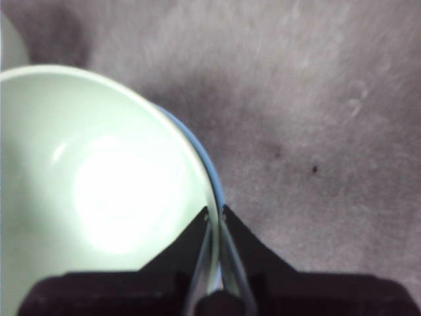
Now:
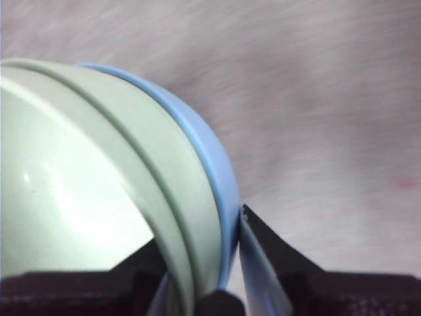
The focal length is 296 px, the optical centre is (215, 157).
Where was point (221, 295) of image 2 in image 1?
on the gripper
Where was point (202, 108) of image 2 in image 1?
[381, 90]
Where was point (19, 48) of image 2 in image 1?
out of view
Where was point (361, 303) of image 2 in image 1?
on the gripper
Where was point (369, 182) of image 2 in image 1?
out of view
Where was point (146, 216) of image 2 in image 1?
moved
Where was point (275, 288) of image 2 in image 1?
on the gripper
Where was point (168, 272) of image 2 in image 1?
on the gripper
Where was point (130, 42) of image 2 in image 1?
out of view
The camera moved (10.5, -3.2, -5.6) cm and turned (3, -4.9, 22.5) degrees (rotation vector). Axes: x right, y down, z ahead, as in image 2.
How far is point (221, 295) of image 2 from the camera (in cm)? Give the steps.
Same point in image 1: it moves with the camera, so can't triangulate
Depth by eye: about 6.8 cm
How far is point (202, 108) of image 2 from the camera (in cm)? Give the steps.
Same point in image 1: (381, 90)
Lens distortion: small
Corrected for the turn = (381, 90) rotated by (-3, 4.9, -22.5) degrees = (375, 38)
Disparity in x = 375 - 202 = 173 px
Pixels from centre = 375 - 215 = 160 px
Depth = (focal length * move right - pixels from centre * move ahead) / disparity = (296 * 10.5 - 160 * (-5.6)) / 173 = (3108 - (-896)) / 173 = 4004 / 173 = 23.1 cm
